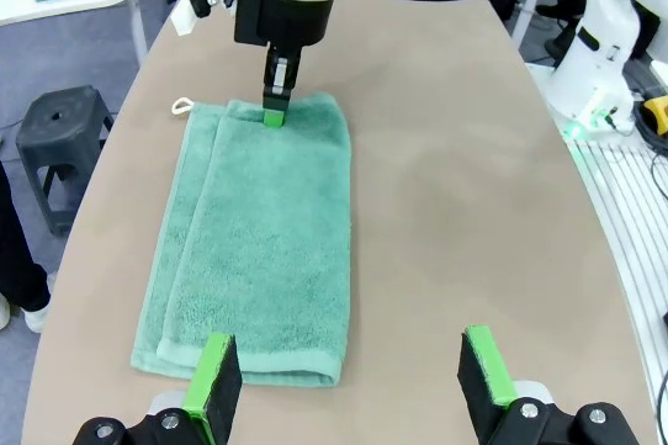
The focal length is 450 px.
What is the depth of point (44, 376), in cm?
32.1
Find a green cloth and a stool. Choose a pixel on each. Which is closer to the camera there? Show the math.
Green cloth: at (253, 259), depth ≈ 41.5 cm
Stool: at (58, 141), depth ≈ 110.5 cm
Comparison: 41.5 < 110.5
Closer to the camera: green cloth
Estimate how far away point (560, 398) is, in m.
0.360
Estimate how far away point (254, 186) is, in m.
0.466
